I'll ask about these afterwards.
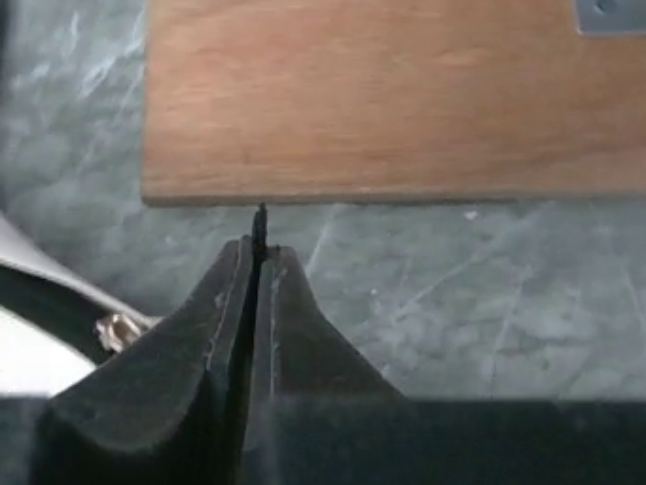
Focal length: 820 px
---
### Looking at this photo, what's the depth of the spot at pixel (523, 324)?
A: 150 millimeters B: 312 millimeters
B

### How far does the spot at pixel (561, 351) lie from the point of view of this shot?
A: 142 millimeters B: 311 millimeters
B

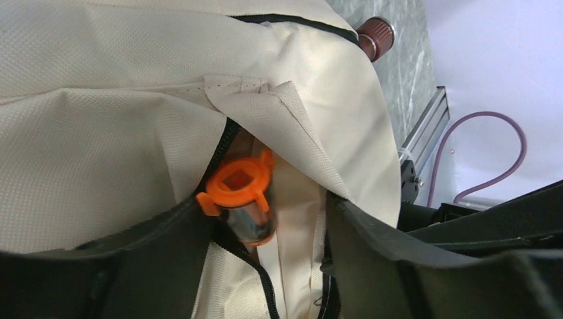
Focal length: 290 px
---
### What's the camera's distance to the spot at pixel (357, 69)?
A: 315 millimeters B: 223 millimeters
B

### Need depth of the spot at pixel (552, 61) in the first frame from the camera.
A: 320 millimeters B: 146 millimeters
A

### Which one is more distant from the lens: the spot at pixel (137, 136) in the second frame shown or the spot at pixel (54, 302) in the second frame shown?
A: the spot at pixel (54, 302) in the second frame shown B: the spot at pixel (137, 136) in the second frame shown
B

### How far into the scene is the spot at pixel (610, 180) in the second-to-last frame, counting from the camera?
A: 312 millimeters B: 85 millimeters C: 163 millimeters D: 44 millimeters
A

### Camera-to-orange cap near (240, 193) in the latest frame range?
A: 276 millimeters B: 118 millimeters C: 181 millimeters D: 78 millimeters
B

